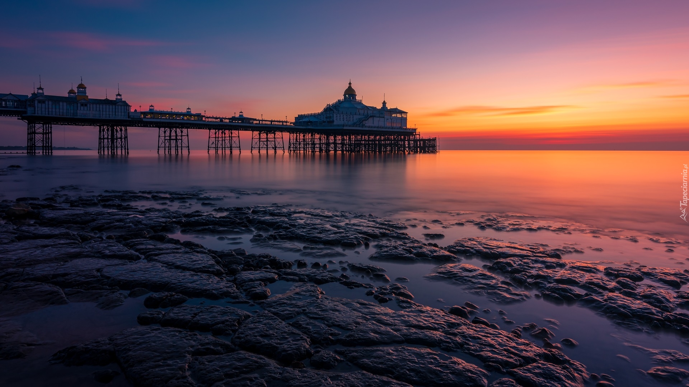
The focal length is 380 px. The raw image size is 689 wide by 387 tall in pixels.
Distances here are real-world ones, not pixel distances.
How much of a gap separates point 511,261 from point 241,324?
5.26 meters

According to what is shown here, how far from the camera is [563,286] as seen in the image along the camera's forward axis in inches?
236

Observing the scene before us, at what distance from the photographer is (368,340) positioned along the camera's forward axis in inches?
169

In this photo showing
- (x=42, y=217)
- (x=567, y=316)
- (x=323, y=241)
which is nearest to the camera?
(x=567, y=316)

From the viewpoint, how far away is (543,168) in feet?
147

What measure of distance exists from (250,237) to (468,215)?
7.50 metres

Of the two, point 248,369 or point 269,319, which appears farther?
point 269,319

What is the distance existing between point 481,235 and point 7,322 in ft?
30.1

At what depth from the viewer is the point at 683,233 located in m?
10.5

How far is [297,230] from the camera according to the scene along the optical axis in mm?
9781

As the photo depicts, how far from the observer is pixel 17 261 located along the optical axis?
6535mm

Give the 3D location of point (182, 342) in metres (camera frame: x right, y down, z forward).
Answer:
(-1.76, 1.61, 4.09)

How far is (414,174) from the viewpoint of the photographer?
104ft

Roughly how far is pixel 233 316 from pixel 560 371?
12.1ft

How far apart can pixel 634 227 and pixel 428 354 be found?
1085cm

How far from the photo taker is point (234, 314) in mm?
4828

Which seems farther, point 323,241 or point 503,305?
point 323,241

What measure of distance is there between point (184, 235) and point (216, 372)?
6500 mm

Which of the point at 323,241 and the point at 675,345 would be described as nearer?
the point at 675,345

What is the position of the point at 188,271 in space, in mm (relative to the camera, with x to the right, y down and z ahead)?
(-2636, 1322, 6375)

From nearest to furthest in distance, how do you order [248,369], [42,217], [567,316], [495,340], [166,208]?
[248,369] < [495,340] < [567,316] < [42,217] < [166,208]

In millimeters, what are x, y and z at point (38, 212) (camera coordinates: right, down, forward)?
(-9015, 555, 11125)

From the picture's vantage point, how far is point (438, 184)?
24.7 metres
